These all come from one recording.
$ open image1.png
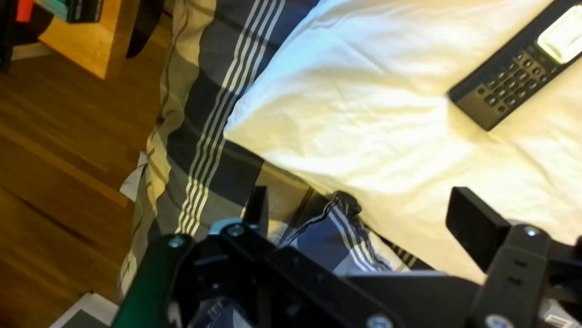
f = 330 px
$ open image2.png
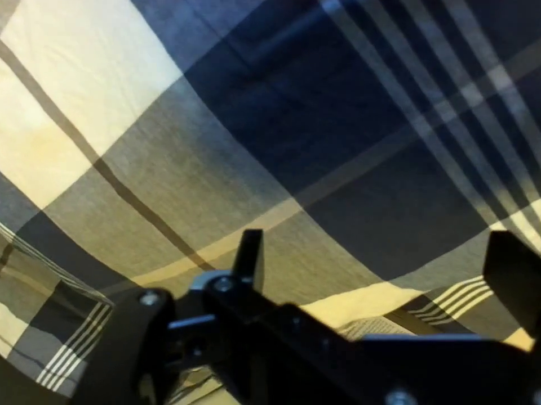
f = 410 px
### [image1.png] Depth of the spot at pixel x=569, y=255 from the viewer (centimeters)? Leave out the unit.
11.0

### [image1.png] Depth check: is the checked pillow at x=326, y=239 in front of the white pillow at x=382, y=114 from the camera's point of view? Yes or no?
No.

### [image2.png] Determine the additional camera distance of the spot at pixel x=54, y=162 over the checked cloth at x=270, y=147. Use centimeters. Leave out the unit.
5.6

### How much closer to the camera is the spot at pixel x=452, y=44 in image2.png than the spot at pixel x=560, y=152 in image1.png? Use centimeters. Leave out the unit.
17.3

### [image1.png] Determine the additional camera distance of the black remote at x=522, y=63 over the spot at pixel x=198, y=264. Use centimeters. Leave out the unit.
18.2

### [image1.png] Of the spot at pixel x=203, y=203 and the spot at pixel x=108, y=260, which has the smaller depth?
spot at pixel x=203, y=203

